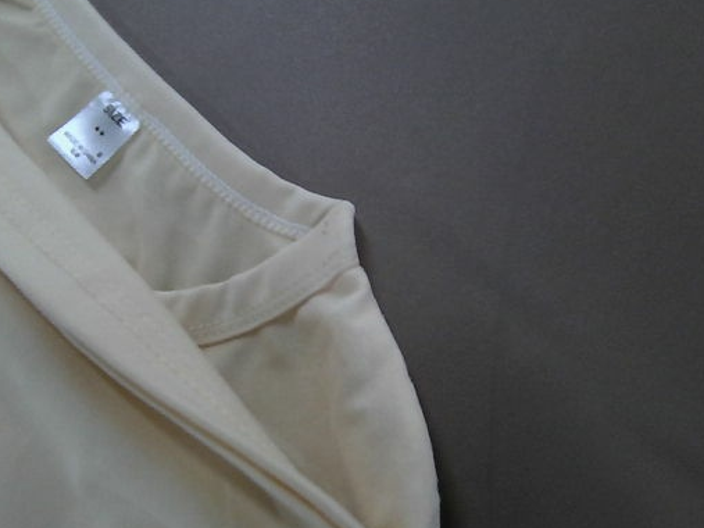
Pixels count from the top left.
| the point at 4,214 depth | 0.200 m. |
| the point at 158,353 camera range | 0.187 m. |
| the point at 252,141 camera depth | 0.209 m. |
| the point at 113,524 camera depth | 0.186 m. |
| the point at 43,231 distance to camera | 0.200 m. |
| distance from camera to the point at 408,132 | 0.202 m. |
